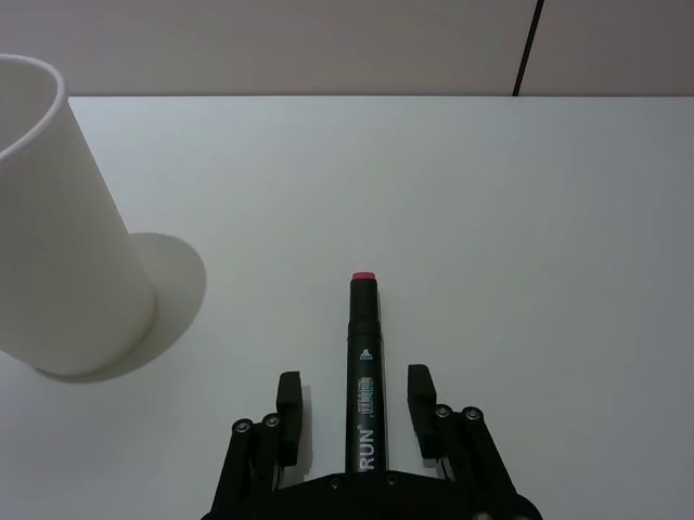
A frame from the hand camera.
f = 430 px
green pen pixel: not in this picture
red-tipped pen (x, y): (363,364)
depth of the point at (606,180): 263 mm
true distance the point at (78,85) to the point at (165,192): 165 mm
